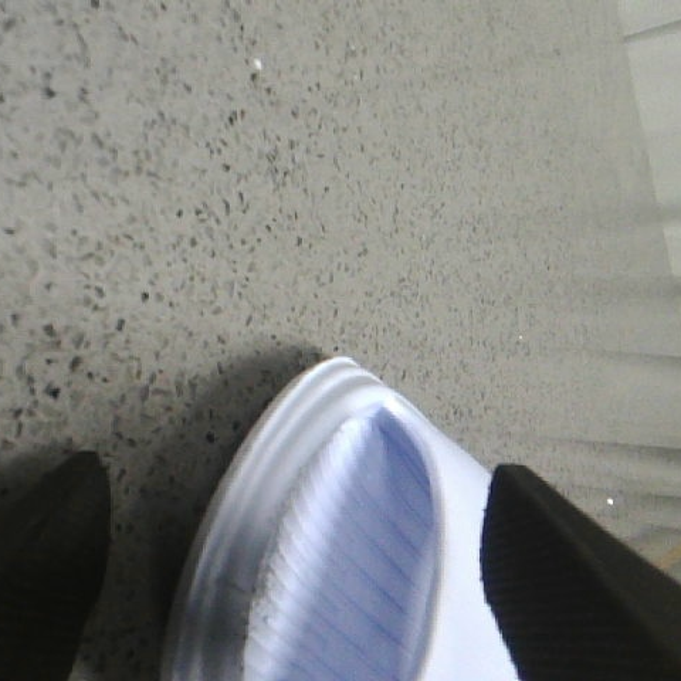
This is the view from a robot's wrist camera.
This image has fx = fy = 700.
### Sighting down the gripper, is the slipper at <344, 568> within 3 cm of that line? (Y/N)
N.

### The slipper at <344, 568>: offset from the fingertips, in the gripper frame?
1.1 cm right, 4.0 cm down and 3.3 cm forward.

